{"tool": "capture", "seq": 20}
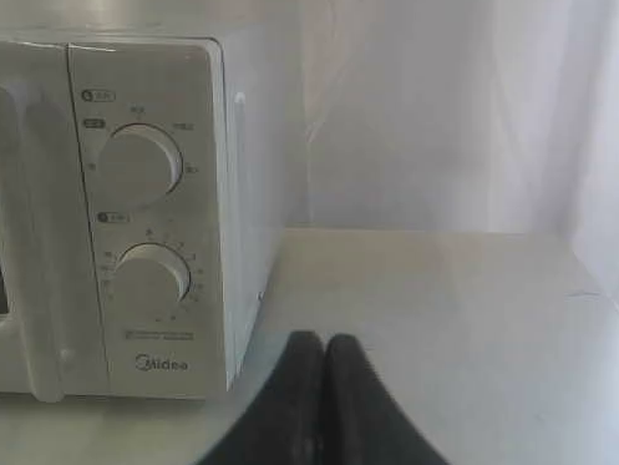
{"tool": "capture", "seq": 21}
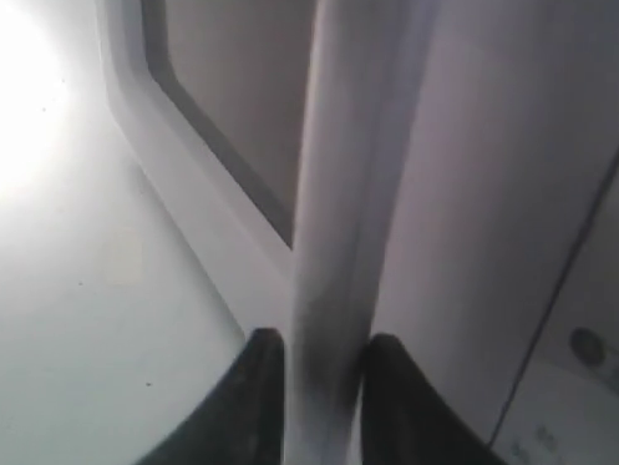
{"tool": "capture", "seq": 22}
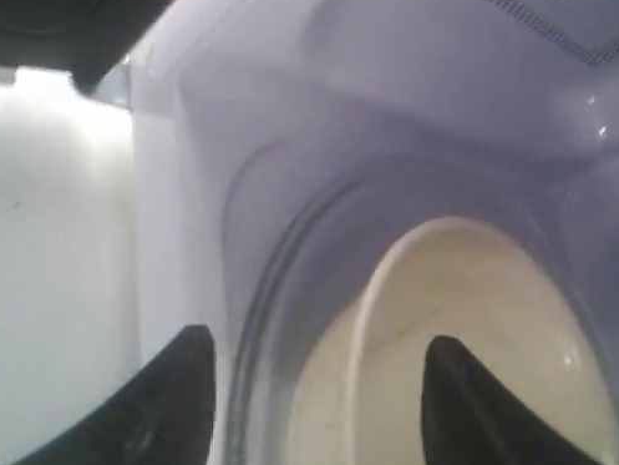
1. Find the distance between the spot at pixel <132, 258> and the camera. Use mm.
224
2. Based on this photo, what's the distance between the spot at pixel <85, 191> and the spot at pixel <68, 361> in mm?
60
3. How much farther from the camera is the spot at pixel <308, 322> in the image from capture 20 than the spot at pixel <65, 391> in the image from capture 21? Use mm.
292
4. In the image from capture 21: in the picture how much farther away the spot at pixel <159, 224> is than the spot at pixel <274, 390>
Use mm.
268
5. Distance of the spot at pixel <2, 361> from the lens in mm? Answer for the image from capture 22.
184
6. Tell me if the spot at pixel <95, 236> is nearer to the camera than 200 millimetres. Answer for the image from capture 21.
nope
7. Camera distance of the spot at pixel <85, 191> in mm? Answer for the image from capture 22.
221
